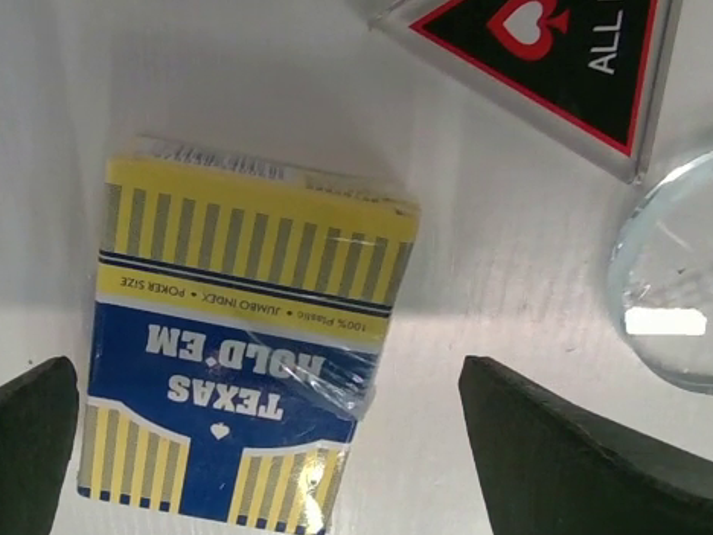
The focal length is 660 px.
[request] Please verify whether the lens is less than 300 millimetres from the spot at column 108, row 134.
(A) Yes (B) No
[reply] (A) Yes
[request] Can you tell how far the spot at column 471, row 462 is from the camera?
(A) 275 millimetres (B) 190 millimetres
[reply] (B) 190 millimetres
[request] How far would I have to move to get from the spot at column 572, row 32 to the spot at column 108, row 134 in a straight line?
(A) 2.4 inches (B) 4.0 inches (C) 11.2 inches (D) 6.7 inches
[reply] (B) 4.0 inches
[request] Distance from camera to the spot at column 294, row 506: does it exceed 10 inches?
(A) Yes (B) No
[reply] (B) No
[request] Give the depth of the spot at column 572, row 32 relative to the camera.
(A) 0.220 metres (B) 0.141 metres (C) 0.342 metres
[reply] (B) 0.141 metres
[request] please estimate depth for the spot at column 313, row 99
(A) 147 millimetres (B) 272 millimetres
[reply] (A) 147 millimetres
